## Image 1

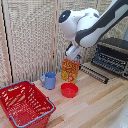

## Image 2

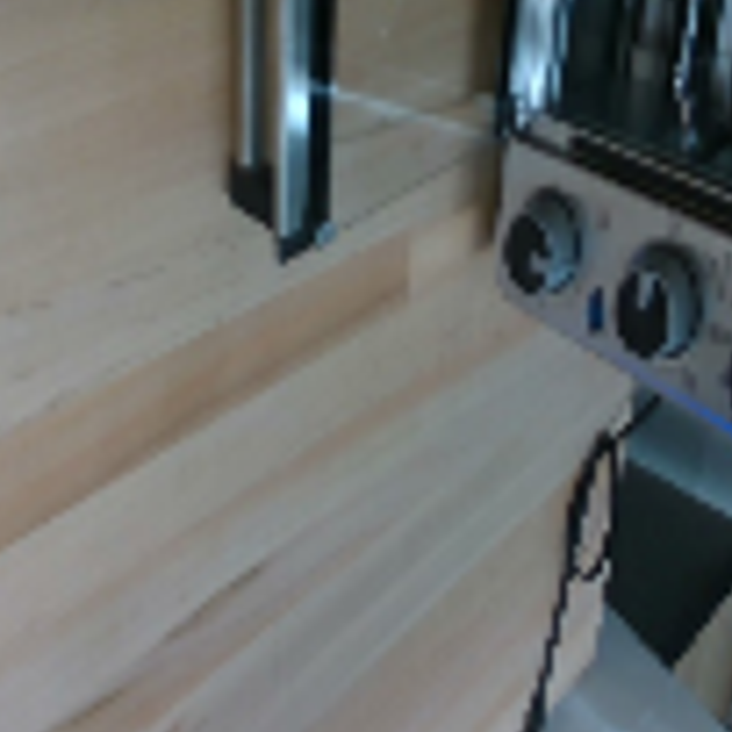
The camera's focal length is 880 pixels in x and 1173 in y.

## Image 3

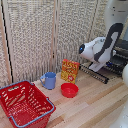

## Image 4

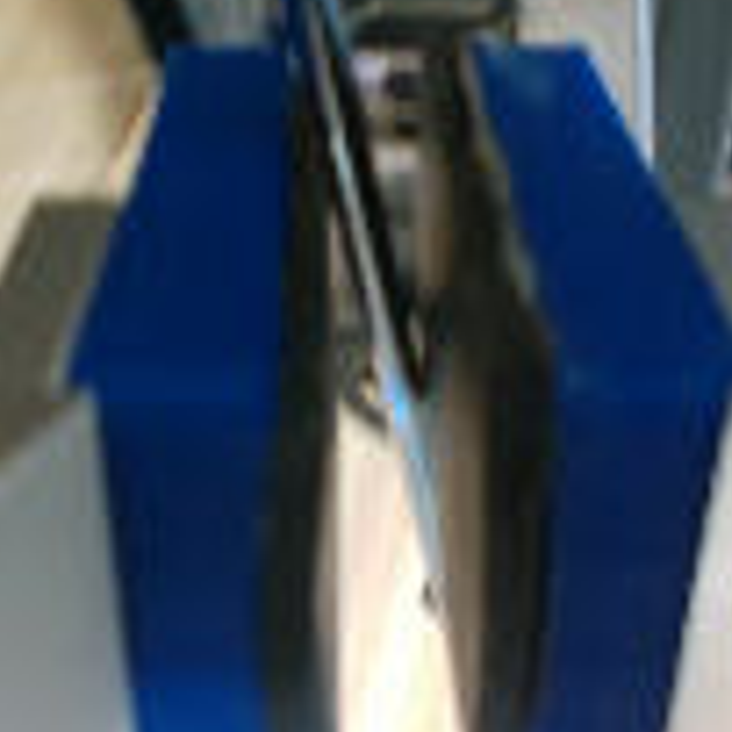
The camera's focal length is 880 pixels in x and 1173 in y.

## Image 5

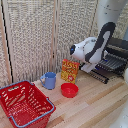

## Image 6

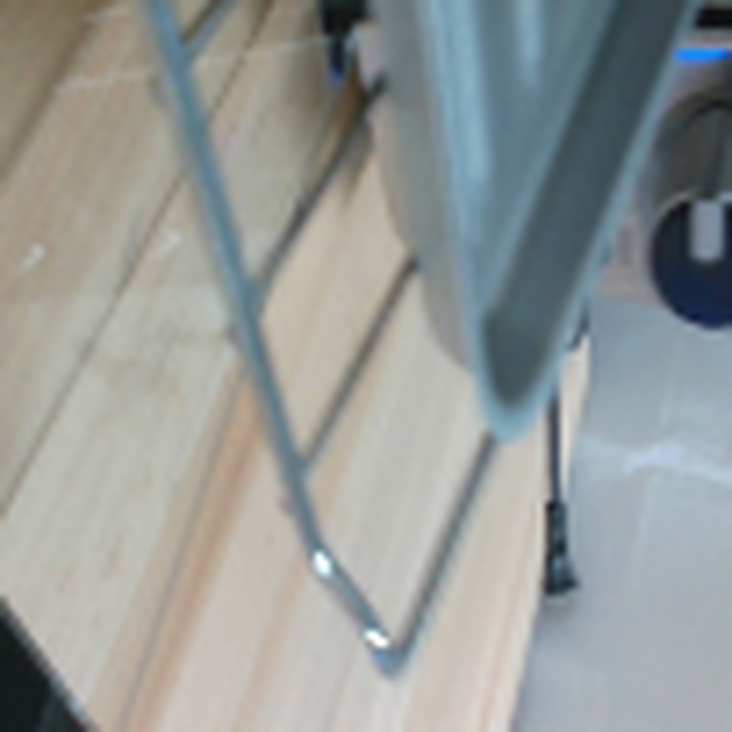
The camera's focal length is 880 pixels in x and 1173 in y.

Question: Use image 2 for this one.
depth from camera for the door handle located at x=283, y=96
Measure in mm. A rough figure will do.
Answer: The camera is 361 mm from the door handle located at x=283, y=96.

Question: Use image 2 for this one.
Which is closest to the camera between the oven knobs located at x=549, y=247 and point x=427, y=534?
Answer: The closer one is the oven knobs located at x=549, y=247.

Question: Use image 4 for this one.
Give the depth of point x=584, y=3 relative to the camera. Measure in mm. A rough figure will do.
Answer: Maybe 169 mm.

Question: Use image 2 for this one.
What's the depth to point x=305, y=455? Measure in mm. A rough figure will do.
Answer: It's roughly 476 mm from the lens.

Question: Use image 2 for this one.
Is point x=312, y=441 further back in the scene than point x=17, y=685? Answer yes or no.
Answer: yes

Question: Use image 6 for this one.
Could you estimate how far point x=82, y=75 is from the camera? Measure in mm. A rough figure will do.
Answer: It's 187 mm away.

